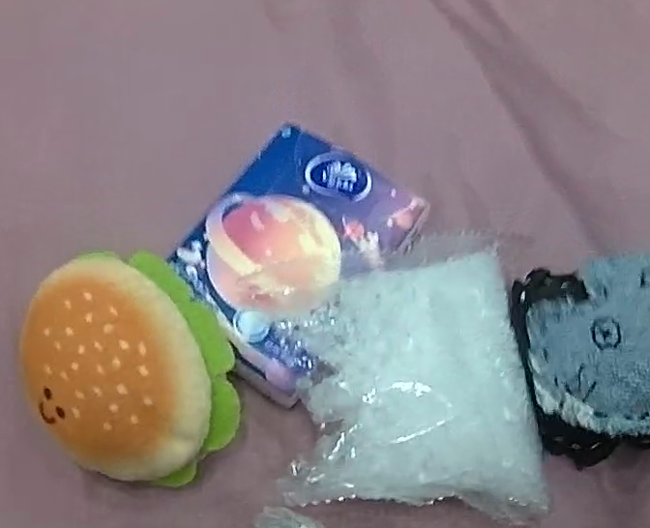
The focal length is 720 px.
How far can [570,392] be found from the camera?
0.181 meters

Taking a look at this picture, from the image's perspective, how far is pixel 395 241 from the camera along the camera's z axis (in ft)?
0.690

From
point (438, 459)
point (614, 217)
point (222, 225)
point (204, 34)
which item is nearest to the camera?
point (438, 459)

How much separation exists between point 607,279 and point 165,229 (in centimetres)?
13.2

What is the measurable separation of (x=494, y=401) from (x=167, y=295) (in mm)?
88

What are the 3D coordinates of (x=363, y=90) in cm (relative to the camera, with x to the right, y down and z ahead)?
(1.3, -6.3, 25.4)

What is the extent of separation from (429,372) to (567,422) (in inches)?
1.66

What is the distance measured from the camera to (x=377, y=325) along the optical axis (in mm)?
190

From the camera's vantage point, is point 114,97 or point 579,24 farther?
point 579,24

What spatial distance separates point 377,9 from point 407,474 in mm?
184

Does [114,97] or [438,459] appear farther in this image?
[114,97]

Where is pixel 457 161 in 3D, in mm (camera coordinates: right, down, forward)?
(45, -36, 243)

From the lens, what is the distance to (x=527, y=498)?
179 mm

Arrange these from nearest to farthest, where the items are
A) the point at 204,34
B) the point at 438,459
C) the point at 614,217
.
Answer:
1. the point at 438,459
2. the point at 614,217
3. the point at 204,34

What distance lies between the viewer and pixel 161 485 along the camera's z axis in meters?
0.184

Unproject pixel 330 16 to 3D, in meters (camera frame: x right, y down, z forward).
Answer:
(0.002, -0.097, 0.270)

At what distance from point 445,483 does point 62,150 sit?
16.3cm

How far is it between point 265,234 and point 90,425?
0.073m

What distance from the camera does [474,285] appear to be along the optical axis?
195mm

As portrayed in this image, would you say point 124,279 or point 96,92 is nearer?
point 124,279

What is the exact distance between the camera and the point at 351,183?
0.216 m

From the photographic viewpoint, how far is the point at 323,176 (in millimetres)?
216

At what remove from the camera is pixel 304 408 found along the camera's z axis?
0.198 meters
